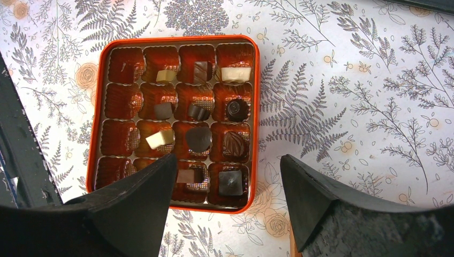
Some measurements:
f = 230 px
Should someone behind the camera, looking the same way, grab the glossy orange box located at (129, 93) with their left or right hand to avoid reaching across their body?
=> left
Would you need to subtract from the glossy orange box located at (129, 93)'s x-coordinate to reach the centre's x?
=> no
